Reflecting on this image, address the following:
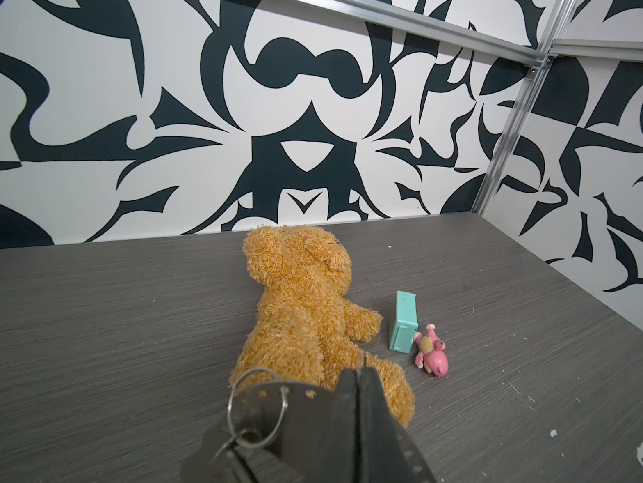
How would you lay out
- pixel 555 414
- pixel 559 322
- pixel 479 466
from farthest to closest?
pixel 559 322 → pixel 555 414 → pixel 479 466

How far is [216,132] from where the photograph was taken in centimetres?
53.3

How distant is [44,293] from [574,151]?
1062mm

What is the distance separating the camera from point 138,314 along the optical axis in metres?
0.42

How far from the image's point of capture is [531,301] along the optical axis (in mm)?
514

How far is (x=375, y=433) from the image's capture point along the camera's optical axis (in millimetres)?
66

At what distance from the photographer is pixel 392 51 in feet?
1.79

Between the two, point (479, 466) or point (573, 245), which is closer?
point (479, 466)

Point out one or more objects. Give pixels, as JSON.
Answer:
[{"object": "keyring", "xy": [256, 405]}, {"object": "strap", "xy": [306, 420]}]

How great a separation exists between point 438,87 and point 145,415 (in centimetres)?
75.2

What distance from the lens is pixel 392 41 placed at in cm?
53.3

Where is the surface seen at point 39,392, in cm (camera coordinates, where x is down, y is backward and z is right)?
(14.5, -33.5, -28.9)

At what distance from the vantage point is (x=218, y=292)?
46.5 cm

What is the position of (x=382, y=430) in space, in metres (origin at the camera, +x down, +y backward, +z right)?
(0.043, -0.067, 0.015)

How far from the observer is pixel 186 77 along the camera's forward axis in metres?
0.48

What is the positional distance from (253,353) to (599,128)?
0.83 meters

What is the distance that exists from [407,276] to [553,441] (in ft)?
0.99

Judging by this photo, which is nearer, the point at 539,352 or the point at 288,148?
the point at 539,352
